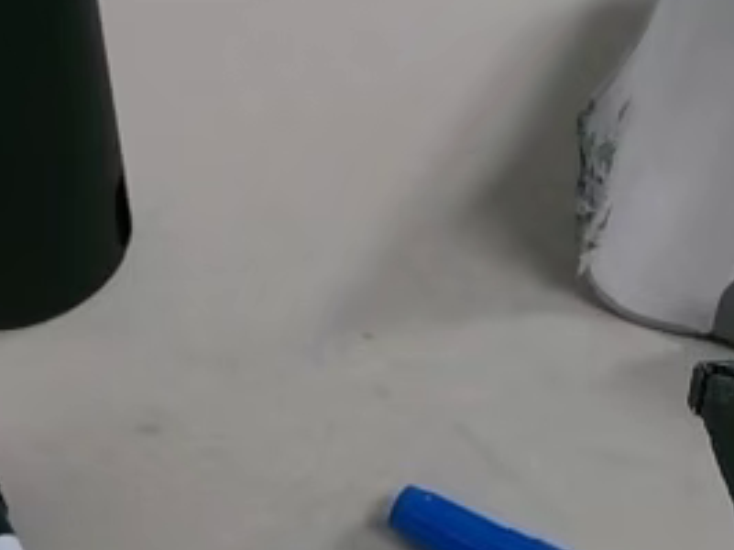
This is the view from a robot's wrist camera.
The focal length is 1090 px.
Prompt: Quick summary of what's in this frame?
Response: A pale tabletop with a dark cylindrical object at the left, a white curved object with a scuffed side at the right, a blue marker-like stick at the bottom, and dark parts poking in at the edges.

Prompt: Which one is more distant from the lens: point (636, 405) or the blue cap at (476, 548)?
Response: point (636, 405)

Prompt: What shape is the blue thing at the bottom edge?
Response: It's a long, thin cylinder with a rounded end.

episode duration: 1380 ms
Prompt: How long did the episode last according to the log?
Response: The episode lasted 1380 ms.

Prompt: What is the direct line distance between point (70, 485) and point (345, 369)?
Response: about 5.7 centimetres

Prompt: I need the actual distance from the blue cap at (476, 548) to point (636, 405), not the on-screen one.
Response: about 4.7 centimetres

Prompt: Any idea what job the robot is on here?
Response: It may be picking up the blue stick, but one frame doesn't make the task certain.

